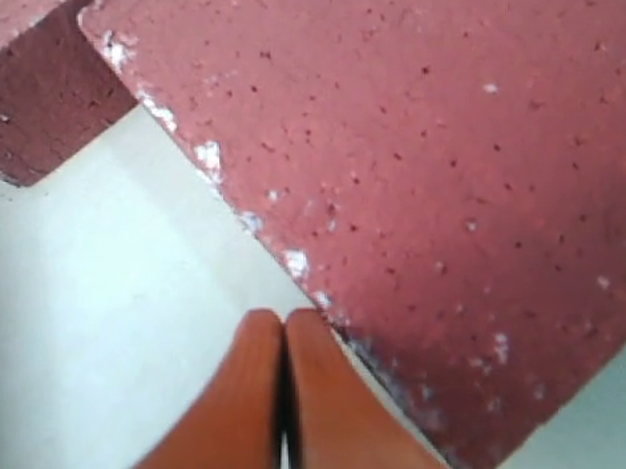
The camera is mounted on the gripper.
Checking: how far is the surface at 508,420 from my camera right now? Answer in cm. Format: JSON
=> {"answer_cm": 10.9}
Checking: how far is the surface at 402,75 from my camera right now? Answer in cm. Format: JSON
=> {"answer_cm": 12.5}
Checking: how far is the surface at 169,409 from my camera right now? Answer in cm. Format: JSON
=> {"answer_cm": 15.9}
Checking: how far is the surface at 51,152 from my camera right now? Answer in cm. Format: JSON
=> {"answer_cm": 17.1}
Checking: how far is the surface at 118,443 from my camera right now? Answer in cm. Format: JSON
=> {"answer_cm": 15.8}
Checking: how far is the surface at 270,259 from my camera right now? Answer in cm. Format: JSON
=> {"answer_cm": 16.6}
